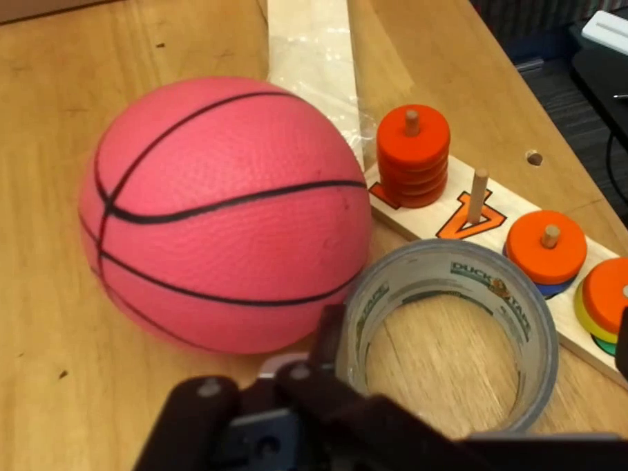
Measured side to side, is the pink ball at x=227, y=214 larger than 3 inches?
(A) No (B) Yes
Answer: (B)
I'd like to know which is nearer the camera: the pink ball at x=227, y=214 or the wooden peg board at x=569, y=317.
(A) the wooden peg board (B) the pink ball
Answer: (B)
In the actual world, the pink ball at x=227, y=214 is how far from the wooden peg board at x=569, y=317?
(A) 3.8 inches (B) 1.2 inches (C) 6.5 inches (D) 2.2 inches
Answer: (C)
